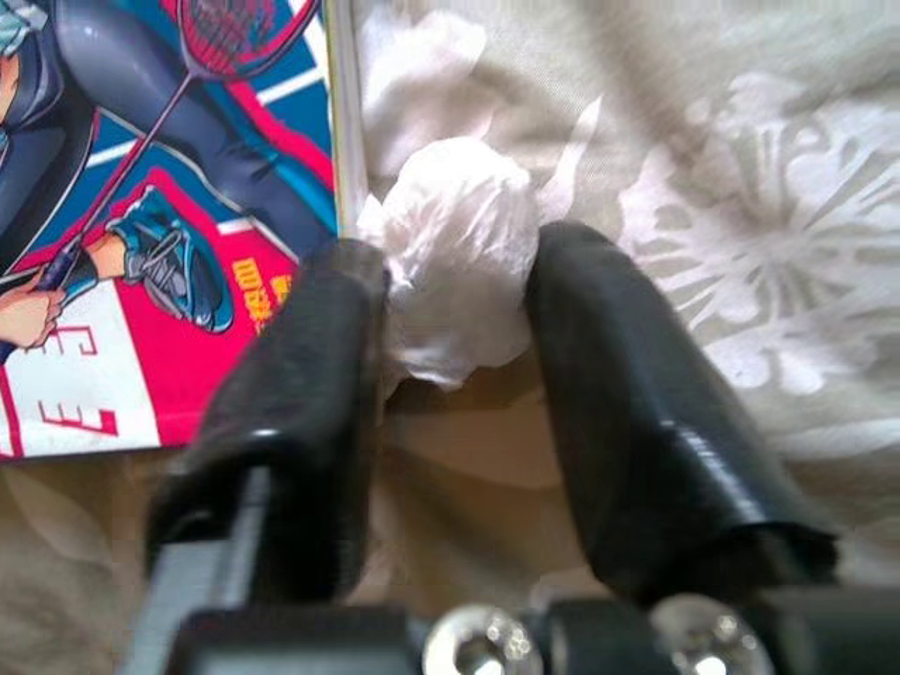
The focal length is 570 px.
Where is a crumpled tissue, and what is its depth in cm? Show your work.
Location: (456, 252)
Endpoints: (437, 143), (473, 372)
Span in the image = √((473 − 437)² + (372 − 143)²) = 232 px
Real span ≈ 4.0 cm
Distance = focal length × real span ÷ span in the image = 570 × 4.0 ÷ 232 = 9.8 cm
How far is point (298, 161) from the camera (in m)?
0.103
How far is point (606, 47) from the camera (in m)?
0.093
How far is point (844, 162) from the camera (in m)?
0.085
